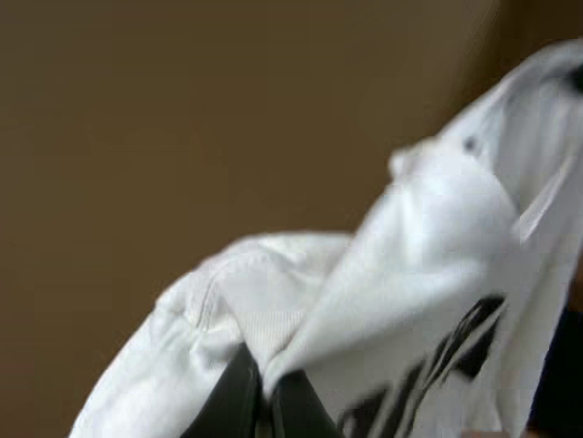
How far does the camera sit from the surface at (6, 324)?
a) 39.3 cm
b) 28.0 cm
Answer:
a
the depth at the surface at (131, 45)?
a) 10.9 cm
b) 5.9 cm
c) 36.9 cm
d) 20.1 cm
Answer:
c
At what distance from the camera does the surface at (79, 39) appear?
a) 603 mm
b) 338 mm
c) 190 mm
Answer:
b
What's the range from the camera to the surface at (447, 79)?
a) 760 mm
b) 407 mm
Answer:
a
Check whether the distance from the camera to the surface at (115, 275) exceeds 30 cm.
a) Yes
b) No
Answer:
a
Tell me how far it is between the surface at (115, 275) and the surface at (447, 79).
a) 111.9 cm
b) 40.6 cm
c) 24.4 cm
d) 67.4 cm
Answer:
d
